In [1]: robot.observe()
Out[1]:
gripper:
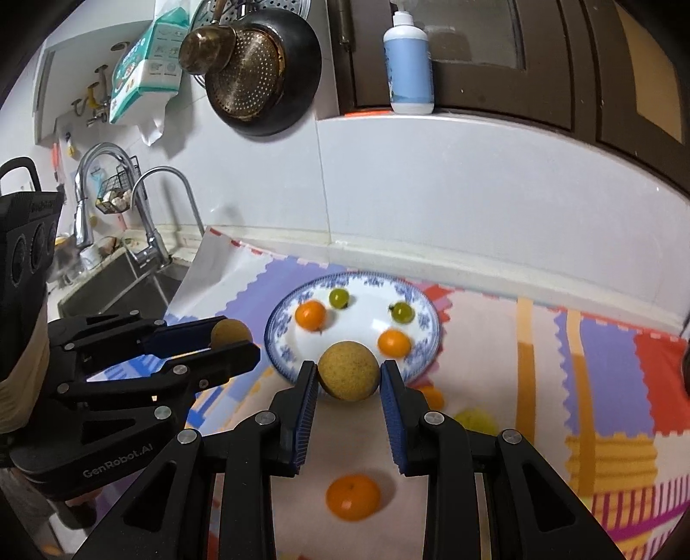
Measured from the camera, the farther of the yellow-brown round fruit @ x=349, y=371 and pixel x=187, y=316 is pixel x=187, y=316.
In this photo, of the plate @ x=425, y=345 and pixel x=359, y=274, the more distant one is pixel x=359, y=274.
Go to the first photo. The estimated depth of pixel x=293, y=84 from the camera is 26.0 centimetres.
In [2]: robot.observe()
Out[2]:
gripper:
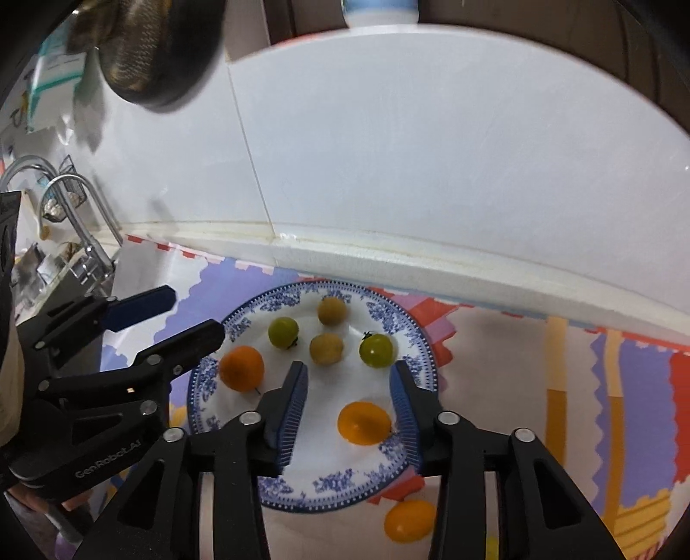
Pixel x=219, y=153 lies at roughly 22.8 centimetres from the camera.
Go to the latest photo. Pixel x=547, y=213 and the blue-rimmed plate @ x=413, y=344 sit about 16.0 centimetres from each other.
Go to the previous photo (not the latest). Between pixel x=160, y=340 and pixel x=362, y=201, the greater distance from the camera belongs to pixel x=362, y=201.
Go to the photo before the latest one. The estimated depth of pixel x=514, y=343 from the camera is 28.3 centimetres.
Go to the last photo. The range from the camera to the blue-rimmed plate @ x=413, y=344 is 21.6 centimetres.
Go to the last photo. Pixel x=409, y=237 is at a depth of 23.7 centimetres.
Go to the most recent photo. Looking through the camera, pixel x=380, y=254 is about 25.2 centimetres away.
